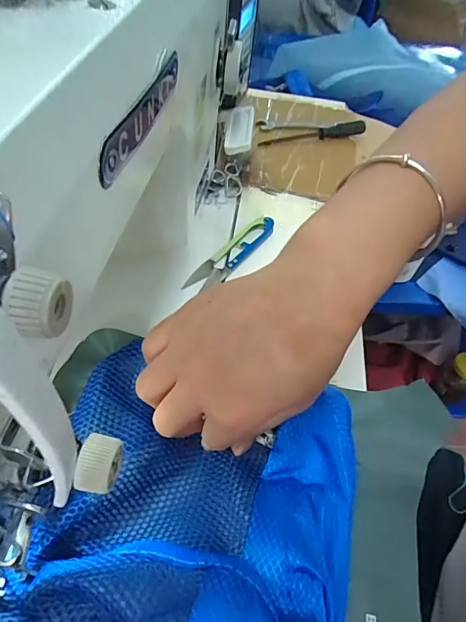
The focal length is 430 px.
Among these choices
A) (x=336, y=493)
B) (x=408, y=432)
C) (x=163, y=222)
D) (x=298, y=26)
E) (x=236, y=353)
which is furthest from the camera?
(x=298, y=26)

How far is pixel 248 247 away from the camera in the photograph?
40.6cm

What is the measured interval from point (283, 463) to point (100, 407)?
0.118 metres

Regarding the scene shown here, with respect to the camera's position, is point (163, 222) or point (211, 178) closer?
point (163, 222)

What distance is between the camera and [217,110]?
1.369 ft

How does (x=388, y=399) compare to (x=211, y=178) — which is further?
(x=211, y=178)

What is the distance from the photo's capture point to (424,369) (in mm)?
1092

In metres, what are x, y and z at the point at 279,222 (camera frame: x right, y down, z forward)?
(0.048, -0.092, 0.444)

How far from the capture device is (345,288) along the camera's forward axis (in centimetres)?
20.3

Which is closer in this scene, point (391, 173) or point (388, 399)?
point (391, 173)

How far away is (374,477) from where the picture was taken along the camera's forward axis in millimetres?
274

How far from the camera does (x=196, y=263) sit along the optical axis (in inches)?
15.79

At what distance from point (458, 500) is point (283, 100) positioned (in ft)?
1.704

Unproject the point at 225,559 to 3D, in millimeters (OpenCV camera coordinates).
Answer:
(-3, 117, 202)

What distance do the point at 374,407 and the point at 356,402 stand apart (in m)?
0.013

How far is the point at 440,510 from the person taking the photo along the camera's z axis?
0.439 metres

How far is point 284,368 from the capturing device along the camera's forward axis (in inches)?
7.81

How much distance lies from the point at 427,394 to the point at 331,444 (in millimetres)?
101

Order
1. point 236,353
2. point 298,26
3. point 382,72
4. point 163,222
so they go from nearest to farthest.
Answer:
1. point 236,353
2. point 163,222
3. point 382,72
4. point 298,26

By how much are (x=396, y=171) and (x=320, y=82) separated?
1.042 m

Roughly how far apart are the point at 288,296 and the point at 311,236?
0.034 metres

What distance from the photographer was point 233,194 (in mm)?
459

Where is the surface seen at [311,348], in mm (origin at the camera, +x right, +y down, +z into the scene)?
(37, 18, 202)
